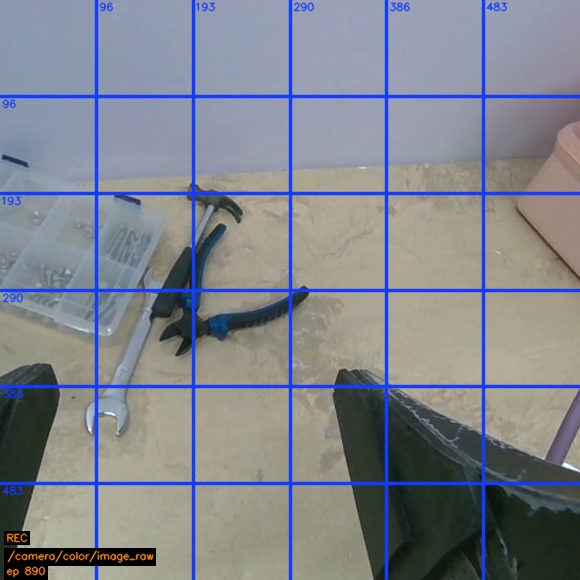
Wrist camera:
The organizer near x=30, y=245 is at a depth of 18.1 in.
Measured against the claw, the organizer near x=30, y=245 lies left.
